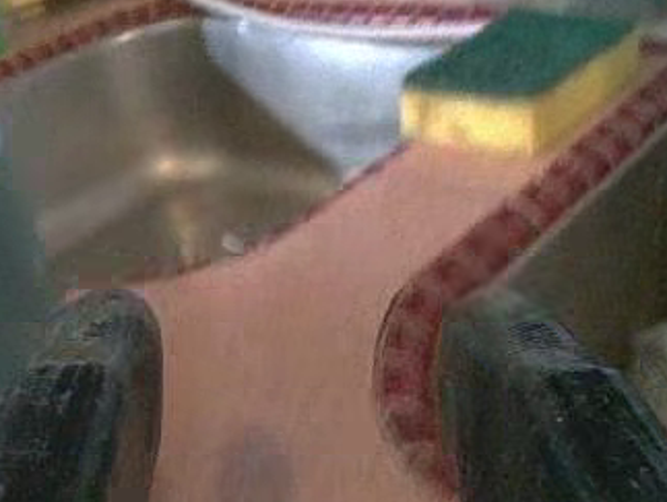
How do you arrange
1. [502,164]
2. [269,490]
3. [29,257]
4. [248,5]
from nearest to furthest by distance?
[29,257] → [269,490] → [502,164] → [248,5]

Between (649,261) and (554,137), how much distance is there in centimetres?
9.3

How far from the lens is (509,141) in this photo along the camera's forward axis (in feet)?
1.16

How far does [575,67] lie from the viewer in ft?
1.19

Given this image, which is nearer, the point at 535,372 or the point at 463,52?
the point at 535,372

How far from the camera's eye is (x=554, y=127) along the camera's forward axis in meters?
0.35

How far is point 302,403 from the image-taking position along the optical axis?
0.24 metres

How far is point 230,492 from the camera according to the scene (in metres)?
0.21

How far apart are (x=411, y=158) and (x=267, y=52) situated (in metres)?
0.32

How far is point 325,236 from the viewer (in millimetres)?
322

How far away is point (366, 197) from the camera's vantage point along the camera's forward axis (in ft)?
1.13

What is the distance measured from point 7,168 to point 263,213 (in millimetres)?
504

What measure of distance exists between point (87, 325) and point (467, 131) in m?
0.30

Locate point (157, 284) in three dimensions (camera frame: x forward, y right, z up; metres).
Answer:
(0.310, -0.067, -0.013)

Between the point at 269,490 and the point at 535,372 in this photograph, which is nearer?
the point at 535,372

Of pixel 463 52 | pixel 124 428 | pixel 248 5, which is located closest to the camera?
pixel 124 428

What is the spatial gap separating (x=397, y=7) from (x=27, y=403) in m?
0.54

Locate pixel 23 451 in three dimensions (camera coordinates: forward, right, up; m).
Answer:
(0.064, -0.025, -0.016)

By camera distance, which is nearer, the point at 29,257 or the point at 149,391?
the point at 149,391

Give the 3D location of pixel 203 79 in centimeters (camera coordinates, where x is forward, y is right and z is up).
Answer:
(71.1, -11.3, 14.7)

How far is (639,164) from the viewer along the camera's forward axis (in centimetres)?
36.8

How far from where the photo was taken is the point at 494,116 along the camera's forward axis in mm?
354

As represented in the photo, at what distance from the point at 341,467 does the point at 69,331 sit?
0.14 metres
